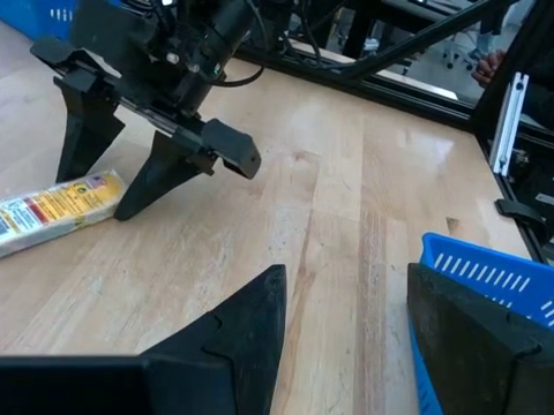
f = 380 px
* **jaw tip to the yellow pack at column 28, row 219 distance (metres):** 0.22
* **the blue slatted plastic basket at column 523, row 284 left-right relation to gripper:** right
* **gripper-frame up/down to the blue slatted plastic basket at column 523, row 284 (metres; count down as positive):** 0.09
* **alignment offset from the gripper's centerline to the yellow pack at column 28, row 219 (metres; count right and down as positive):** -0.19, 0.03
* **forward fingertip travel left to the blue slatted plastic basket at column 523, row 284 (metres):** 0.14
